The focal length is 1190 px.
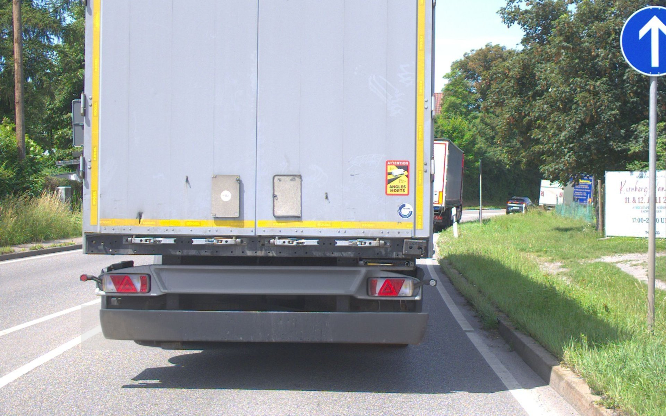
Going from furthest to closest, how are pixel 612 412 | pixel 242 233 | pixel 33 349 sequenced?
pixel 33 349 → pixel 242 233 → pixel 612 412

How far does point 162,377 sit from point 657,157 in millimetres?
28146

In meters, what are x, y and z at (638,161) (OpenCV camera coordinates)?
(9.24, -1.27, 35.67)

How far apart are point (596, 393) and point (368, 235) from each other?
192cm

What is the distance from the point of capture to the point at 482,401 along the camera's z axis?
28.1 ft

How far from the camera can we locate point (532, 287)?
15865mm

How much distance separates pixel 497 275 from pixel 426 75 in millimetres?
10089

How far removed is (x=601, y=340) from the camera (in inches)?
386

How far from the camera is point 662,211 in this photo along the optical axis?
31.3m

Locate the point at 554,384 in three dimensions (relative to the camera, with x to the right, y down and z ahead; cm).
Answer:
(175, 141, 929)

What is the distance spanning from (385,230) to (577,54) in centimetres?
3211

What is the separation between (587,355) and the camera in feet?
29.8

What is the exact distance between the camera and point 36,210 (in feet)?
95.9

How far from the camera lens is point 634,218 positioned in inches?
1267

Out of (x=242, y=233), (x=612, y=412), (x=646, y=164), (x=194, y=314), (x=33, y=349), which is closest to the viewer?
(x=612, y=412)

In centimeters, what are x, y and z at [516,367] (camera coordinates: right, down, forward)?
(160, 141, 1023)

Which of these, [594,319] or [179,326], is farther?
[594,319]

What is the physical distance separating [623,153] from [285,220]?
2851cm

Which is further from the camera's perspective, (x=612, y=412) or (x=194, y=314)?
(x=194, y=314)

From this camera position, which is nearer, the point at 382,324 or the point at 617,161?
the point at 382,324

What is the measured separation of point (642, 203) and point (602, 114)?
4015mm

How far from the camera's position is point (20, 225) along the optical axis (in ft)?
90.6

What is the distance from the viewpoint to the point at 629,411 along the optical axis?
7.24 metres
